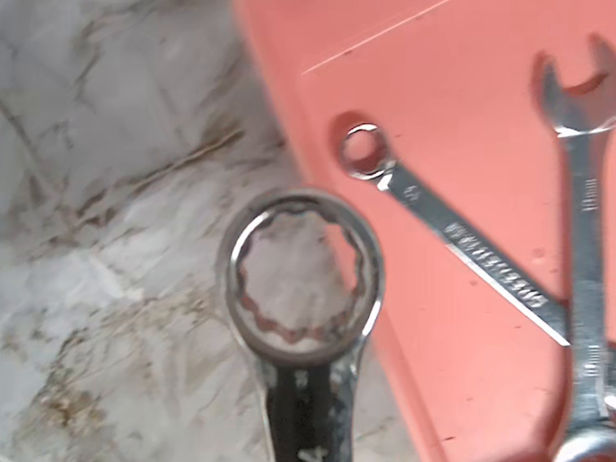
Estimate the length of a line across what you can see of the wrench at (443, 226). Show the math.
Real span ≈ 12.3 cm
Endpoints: (346, 133), (566, 344)
Apparent span = √((566 - 346)² + (344 - 133)²) = 305 px
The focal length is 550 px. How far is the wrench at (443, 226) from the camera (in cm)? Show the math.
Depth = focal length × real span / apparent span = 550 × 12.3 / 305 = 22.2 cm
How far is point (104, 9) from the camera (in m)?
0.220
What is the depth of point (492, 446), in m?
0.236
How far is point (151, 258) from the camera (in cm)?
23.2
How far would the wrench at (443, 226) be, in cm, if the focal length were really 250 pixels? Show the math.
Depth = focal length × real span / apparent span = 250 × 12.3 / 305 = 10.1 cm
